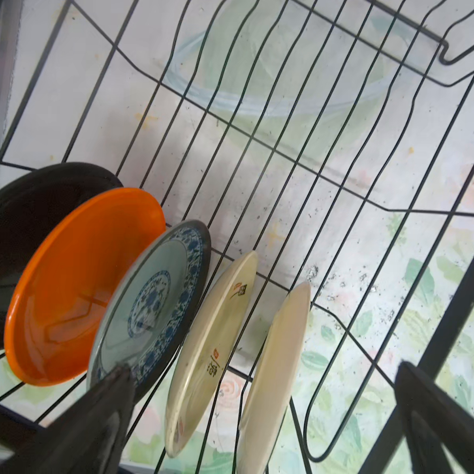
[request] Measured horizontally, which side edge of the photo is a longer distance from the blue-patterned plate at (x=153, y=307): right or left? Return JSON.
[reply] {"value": "right"}
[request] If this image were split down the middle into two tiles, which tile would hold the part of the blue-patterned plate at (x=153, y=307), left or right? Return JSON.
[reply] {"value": "left"}
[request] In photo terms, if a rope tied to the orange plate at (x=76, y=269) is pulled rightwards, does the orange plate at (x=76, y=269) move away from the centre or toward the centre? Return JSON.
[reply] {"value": "toward the centre"}
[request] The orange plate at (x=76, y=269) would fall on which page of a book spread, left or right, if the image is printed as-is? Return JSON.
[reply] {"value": "left"}
